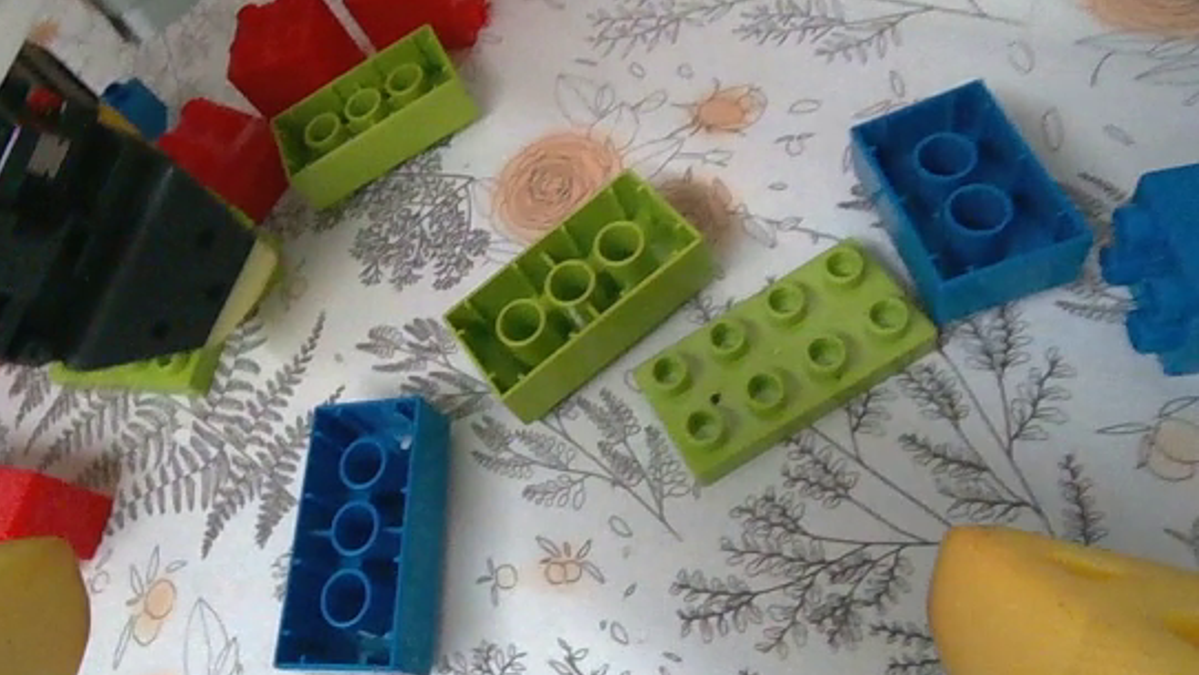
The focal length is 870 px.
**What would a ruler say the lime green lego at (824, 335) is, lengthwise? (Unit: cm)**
6.3cm

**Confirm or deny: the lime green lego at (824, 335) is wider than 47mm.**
no

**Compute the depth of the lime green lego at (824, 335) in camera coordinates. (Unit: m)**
0.195m

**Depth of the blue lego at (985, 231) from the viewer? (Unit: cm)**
19.7cm

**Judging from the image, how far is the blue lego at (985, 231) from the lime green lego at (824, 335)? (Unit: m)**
0.045m

